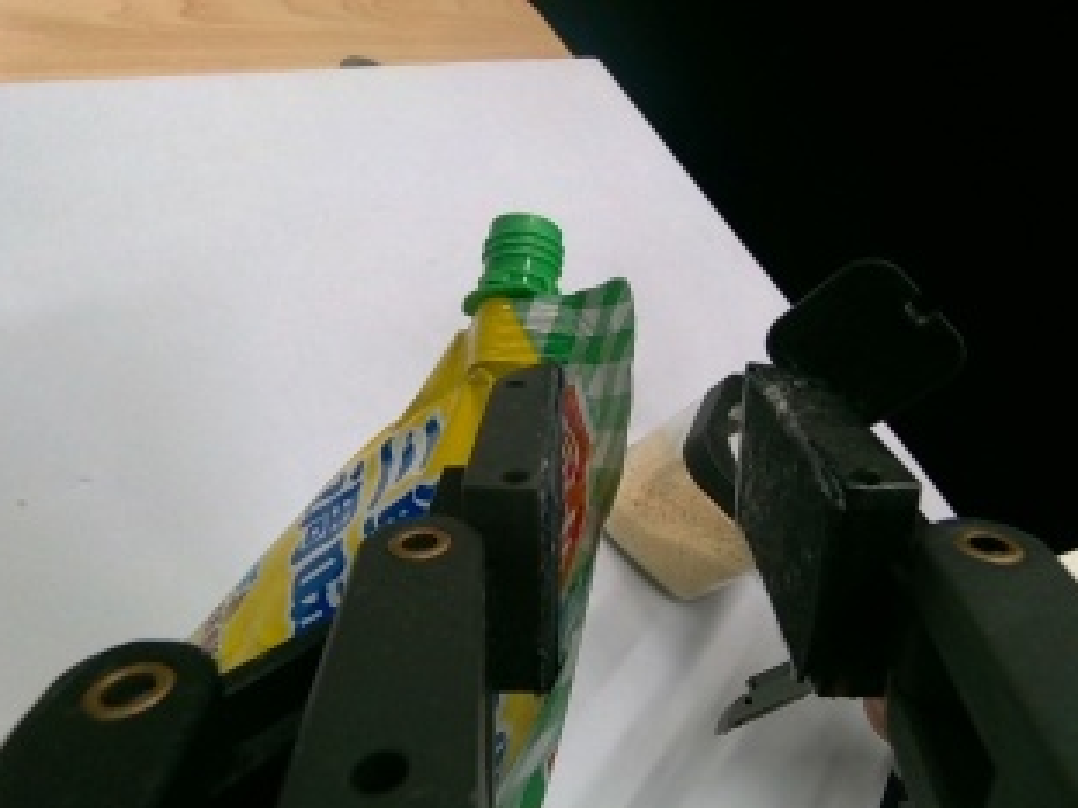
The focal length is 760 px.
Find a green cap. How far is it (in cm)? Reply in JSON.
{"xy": [525, 237], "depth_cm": 14.6}
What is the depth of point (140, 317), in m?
0.28
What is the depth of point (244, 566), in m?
0.26
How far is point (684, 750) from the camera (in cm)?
34.4
